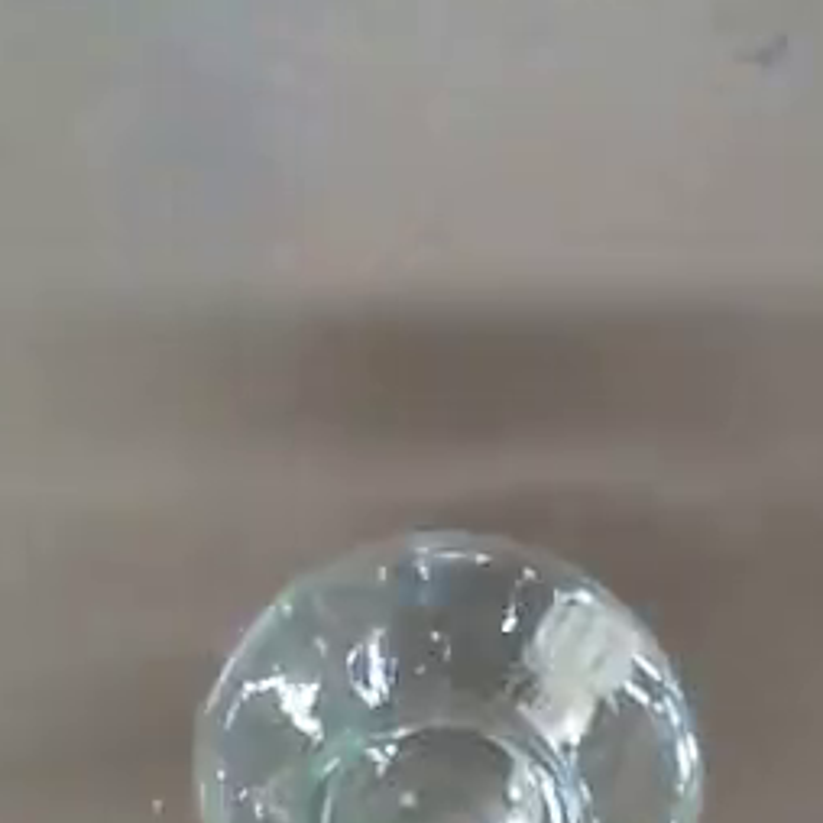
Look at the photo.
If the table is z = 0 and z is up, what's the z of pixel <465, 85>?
Approx. 0.000 meters
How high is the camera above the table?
Approx. 0.278 meters
